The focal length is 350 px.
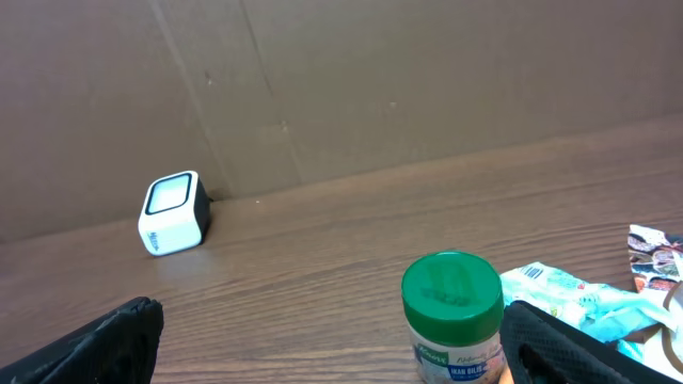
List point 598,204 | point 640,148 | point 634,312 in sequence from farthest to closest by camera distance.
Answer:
point 640,148 > point 598,204 > point 634,312

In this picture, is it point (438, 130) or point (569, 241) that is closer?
point (569, 241)

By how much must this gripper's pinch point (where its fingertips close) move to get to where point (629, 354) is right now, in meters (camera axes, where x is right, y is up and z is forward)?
(0.180, -0.067, 0.117)

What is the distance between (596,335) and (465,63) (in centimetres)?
43.3

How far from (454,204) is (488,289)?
0.268m

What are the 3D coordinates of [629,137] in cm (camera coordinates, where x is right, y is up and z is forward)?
(43.6, 8.1, 51.5)

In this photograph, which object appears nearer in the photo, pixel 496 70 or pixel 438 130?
pixel 496 70

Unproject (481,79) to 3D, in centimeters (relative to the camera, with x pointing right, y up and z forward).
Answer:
(22.8, 17.7, 54.8)

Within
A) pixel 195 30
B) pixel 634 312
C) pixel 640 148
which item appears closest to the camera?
pixel 634 312

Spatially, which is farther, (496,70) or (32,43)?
(32,43)

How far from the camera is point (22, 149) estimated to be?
689mm

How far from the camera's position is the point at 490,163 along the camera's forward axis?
21.66 inches

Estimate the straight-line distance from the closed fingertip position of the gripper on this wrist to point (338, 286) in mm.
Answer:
297

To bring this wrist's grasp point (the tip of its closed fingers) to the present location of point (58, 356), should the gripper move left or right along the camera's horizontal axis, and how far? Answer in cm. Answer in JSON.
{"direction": "left", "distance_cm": 5.1}

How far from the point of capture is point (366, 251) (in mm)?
429

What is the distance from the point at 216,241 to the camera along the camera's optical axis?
1.788 ft

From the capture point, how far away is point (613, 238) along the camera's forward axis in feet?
1.129

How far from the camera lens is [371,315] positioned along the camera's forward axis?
1.099 ft

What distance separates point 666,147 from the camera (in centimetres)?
46.6

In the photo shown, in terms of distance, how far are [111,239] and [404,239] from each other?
0.570 m

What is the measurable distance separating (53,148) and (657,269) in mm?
919

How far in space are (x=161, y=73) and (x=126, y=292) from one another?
14.22 inches

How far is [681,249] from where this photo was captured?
273mm

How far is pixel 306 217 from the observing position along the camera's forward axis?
0.544m

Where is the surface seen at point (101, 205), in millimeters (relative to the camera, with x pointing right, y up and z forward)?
(-506, -31, 735)

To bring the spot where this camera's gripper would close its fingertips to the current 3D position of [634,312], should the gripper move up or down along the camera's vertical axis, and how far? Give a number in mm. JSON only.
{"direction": "down", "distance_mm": 43}

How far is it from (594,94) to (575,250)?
33.9cm
